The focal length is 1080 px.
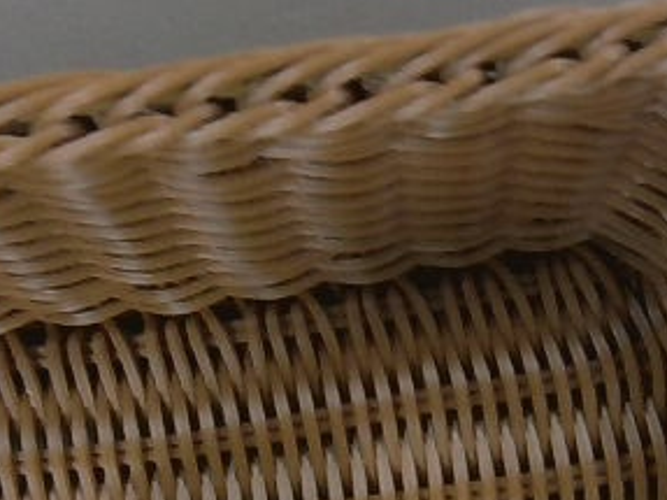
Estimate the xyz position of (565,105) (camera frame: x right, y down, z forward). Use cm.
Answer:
(3.9, -2.4, 18.2)

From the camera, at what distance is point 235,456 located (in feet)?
0.729

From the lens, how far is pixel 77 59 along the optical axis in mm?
248

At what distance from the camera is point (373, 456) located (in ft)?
0.723

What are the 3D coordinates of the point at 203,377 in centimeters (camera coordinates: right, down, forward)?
(-2.7, 2.7, 22.5)

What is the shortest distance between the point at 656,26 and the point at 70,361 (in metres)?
0.134

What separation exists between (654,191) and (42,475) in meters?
0.137

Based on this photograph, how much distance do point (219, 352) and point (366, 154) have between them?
0.203 feet

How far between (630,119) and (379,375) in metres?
0.073

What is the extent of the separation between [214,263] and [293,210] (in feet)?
0.076

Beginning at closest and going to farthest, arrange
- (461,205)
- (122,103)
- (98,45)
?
(122,103)
(461,205)
(98,45)

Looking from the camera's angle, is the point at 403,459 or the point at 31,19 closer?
the point at 403,459

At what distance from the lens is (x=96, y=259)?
211mm

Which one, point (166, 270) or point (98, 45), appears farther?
point (98, 45)

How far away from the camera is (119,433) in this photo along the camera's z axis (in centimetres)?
22.8

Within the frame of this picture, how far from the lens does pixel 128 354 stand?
226 millimetres

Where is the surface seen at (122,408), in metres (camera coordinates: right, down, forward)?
(-0.044, 0.033, 0.226)

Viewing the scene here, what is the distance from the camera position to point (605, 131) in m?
0.189

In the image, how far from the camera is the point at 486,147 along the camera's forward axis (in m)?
0.191

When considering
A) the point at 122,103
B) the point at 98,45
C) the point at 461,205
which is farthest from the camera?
the point at 98,45

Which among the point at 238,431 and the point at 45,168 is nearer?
the point at 45,168

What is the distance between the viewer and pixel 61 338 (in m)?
0.230

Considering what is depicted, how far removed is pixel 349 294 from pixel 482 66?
6.8 centimetres
